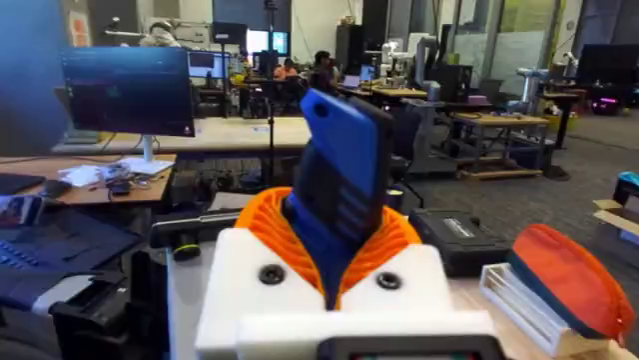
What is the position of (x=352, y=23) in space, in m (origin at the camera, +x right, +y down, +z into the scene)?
(0.438, -2.280, 5.496)

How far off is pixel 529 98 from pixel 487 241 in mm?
4332

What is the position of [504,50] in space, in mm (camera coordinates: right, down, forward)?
(2805, -1932, 5658)

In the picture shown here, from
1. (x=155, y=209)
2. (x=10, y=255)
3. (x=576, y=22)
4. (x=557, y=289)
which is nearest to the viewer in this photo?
(x=557, y=289)

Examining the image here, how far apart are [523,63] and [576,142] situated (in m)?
1.751

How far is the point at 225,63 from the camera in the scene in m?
3.662

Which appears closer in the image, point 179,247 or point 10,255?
point 179,247

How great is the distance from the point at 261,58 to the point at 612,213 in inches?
150.15

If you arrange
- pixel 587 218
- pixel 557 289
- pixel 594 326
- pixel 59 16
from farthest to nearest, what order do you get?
pixel 587 218, pixel 59 16, pixel 557 289, pixel 594 326

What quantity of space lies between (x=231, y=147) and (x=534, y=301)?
1510 millimetres

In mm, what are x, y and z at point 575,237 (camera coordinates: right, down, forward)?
(1977, 491, 2862)

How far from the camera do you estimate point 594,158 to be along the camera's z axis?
5.175 metres

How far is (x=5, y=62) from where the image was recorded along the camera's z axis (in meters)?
1.962

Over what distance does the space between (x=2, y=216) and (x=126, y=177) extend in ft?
1.440

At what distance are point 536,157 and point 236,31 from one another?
385.5cm

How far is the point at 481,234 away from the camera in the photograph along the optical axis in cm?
83.8

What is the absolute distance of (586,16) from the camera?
17.448 ft

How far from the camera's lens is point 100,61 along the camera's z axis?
1.385 meters

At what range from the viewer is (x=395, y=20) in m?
5.752

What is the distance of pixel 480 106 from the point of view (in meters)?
4.299

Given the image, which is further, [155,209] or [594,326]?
[155,209]

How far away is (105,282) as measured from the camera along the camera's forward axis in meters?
0.373

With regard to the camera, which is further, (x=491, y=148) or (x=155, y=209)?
(x=491, y=148)
